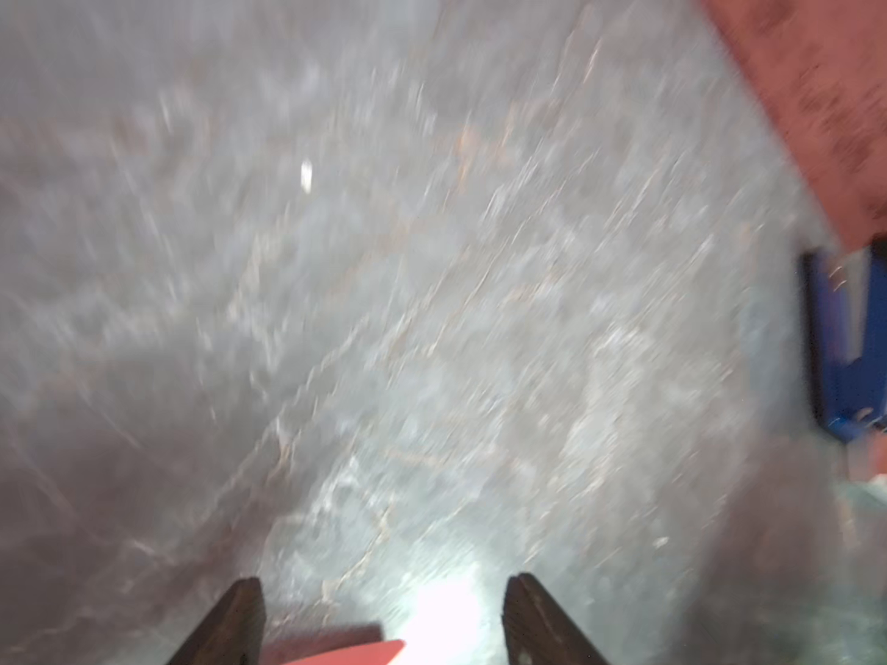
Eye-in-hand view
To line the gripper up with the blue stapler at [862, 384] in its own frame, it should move 33.4cm right and 5.4cm down.
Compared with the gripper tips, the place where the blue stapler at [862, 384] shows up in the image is higher.
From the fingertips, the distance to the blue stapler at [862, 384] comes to 38.6cm.
